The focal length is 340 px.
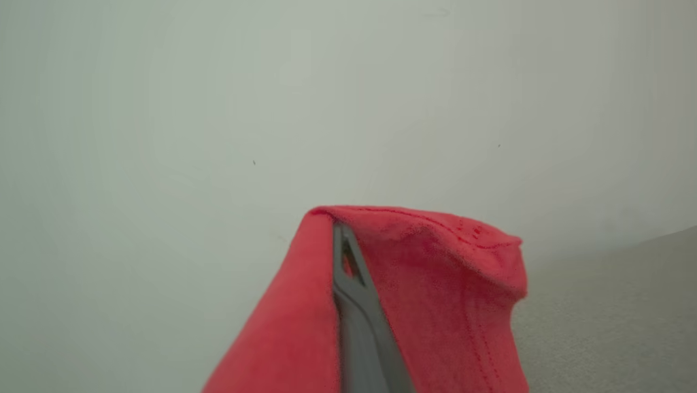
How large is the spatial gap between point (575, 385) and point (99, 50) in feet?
2.69

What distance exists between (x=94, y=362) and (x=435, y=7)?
1.00 m

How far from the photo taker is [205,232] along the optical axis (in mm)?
647

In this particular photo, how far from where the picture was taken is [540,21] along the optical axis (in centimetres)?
71.3

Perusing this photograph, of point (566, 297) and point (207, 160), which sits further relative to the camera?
point (207, 160)

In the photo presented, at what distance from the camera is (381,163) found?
0.70 metres

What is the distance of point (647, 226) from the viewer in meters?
0.88

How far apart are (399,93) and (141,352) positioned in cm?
76.0

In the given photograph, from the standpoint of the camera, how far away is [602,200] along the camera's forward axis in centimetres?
82.9

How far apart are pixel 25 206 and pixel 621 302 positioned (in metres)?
0.96

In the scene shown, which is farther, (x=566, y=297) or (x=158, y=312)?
(x=158, y=312)

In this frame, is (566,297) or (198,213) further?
(198,213)

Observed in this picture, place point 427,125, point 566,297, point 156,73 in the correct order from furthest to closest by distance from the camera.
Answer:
point 427,125 > point 156,73 > point 566,297

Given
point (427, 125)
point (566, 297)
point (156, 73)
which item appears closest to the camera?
point (566, 297)

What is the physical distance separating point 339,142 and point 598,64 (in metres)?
0.61

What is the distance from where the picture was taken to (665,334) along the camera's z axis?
0.35 m

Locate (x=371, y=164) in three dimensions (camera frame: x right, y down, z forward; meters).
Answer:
(0.046, -0.066, 0.697)

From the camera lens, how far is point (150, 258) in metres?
0.63

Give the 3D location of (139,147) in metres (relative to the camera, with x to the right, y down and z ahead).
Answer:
(-0.389, -0.091, 0.597)

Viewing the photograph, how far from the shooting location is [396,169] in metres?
0.71

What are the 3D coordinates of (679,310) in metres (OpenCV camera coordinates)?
(0.386, 0.132, 0.377)

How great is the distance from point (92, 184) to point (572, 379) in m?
0.77

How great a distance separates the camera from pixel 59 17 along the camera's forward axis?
53.2 centimetres
